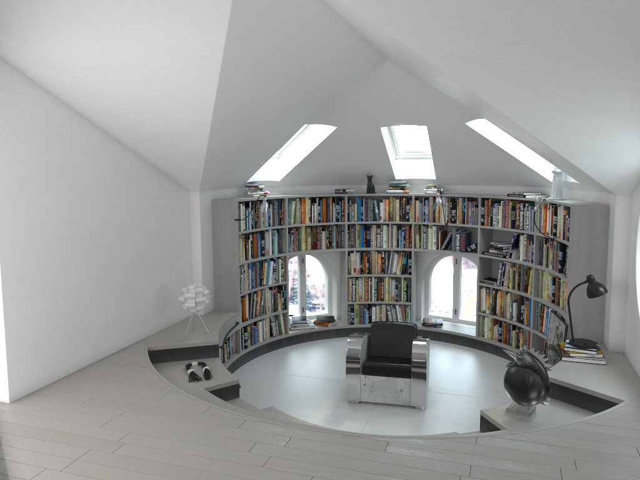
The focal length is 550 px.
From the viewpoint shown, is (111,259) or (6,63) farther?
(111,259)

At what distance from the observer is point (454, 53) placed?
3.32 m

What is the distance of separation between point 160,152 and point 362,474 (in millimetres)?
3590

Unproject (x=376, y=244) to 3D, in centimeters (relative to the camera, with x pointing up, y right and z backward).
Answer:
(-30, 82, -800)

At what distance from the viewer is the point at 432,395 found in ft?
19.4

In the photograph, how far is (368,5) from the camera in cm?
301

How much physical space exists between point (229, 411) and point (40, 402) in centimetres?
145

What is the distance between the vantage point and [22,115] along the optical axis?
421 cm

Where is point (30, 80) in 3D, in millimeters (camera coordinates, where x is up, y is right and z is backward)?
(1099, -2230, -4274)

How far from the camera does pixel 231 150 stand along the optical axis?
5.68m

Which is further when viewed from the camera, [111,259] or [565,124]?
[111,259]

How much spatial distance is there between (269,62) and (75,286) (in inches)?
100

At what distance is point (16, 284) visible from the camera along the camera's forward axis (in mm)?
4198

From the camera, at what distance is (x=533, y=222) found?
21.3ft

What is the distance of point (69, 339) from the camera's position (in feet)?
15.5

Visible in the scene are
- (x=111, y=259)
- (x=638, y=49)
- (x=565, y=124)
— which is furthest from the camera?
(x=111, y=259)

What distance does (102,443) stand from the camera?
3549 millimetres

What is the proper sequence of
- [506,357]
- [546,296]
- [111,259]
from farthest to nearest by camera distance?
[506,357], [546,296], [111,259]

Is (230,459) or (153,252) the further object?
(153,252)

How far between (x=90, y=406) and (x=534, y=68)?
3846 millimetres

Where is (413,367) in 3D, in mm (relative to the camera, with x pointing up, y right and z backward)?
(-1438, 935, -5542)

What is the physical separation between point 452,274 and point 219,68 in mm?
27445

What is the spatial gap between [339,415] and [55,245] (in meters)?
3.06
